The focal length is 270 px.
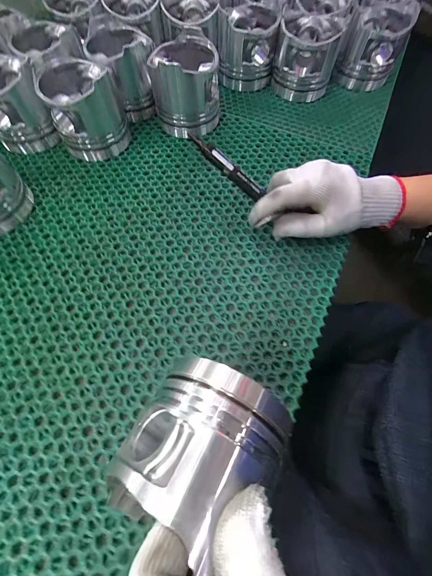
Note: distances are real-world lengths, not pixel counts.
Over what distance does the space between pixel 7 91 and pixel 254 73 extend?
33.7cm

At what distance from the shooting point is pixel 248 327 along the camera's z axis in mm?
266

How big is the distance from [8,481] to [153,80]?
432mm

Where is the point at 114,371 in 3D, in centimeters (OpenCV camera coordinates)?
(-9.4, 7.7, 24.7)

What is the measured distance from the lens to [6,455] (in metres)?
0.217

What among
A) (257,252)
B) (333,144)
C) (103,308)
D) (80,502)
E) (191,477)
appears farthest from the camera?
(333,144)

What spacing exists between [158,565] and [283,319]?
0.670 ft

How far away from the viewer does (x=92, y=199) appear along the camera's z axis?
0.333 m

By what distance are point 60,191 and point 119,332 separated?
0.209m

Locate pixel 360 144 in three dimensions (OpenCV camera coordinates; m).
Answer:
(0.210, -0.208, 0.387)

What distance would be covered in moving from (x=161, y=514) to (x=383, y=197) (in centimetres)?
31.9

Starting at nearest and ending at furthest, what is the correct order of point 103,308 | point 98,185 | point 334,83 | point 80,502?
point 80,502 → point 103,308 → point 98,185 → point 334,83

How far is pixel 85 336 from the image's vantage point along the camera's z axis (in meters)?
0.260

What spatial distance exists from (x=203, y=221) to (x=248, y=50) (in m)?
0.283

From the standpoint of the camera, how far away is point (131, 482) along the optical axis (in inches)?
4.93

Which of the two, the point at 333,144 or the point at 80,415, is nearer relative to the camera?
the point at 80,415

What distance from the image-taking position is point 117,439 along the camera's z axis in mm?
223

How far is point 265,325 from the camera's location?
26.8 centimetres

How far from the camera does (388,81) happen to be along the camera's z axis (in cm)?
44.6

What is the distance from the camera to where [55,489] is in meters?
0.209

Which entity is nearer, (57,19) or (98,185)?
(98,185)

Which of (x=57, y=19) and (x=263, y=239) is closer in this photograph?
(x=263, y=239)

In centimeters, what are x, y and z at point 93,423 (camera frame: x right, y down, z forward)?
(-10.5, 11.6, 22.8)
